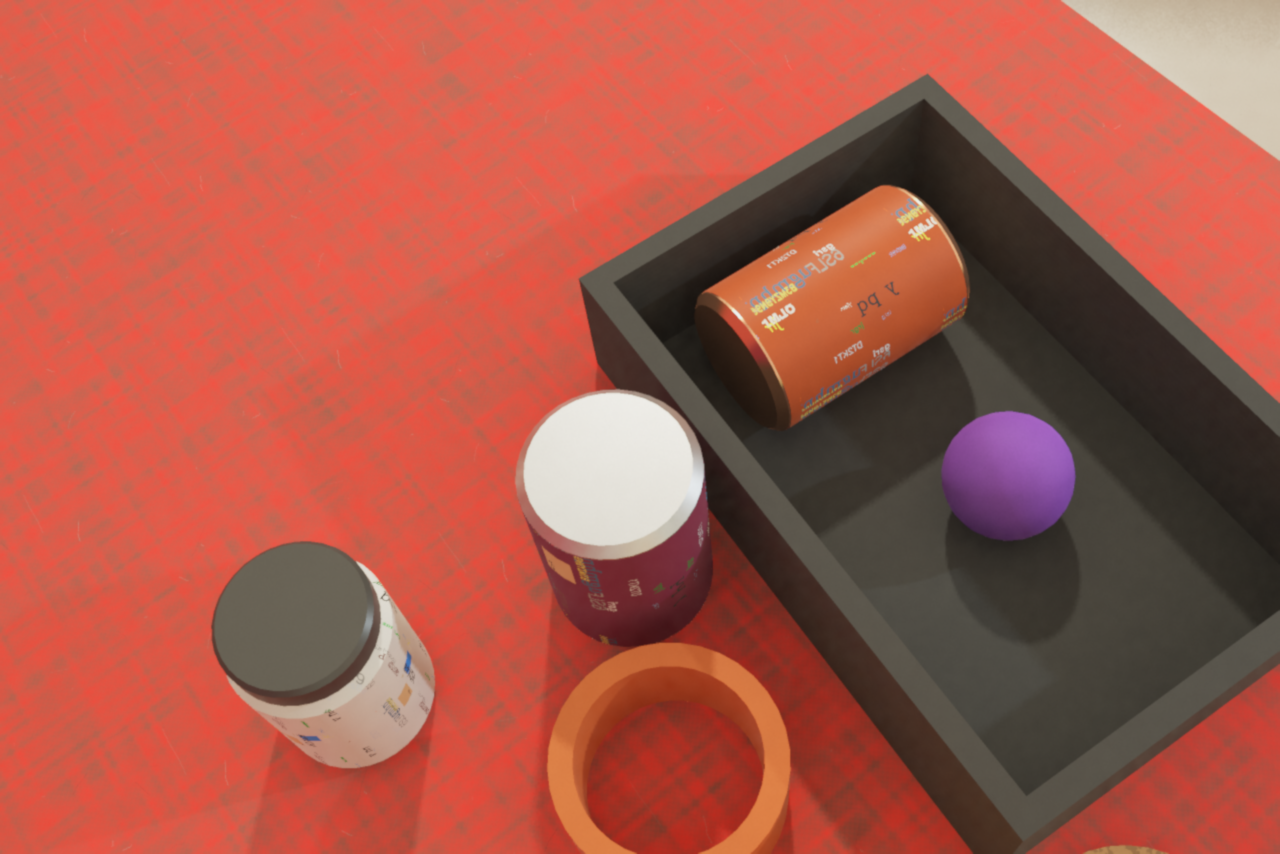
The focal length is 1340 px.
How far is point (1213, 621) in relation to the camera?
0.58 metres

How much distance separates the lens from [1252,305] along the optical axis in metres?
0.66

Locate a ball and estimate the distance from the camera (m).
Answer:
[1008, 476], 0.564 m

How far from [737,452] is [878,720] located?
128mm

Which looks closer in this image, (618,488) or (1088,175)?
(618,488)

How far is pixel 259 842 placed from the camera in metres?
0.57

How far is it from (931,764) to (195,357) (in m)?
0.42

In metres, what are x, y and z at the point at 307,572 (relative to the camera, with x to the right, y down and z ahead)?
(-0.129, 0.056, 0.519)

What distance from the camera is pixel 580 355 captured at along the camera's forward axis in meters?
0.68

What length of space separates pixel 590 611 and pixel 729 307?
5.76 inches

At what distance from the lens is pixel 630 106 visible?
2.462 ft

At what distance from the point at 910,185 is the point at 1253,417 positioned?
22.1cm

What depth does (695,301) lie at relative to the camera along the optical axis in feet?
2.16

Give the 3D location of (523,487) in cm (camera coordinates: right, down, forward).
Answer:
(-4.5, 2.4, 52.1)

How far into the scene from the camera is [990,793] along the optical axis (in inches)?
19.10

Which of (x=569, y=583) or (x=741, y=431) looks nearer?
(x=569, y=583)

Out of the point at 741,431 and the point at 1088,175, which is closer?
the point at 741,431

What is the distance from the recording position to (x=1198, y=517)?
0.60m
